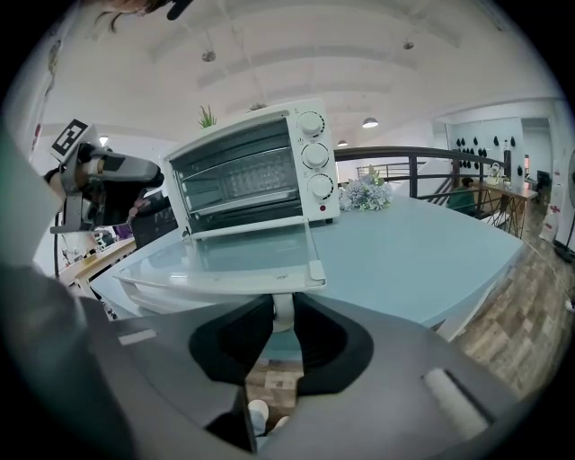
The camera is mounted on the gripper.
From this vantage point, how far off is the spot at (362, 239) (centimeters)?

Roughly 22.7 centimeters from the viewpoint.

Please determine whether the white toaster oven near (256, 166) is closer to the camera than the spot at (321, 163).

Nope.

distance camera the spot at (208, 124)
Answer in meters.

It's 0.304 meters away.

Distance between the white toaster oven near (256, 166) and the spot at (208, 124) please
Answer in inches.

That's roughly 8.8 inches.

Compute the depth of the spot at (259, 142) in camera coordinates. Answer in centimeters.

The camera is 30.9 centimeters from the spot at (259, 142).

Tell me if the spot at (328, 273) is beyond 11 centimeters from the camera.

Yep.

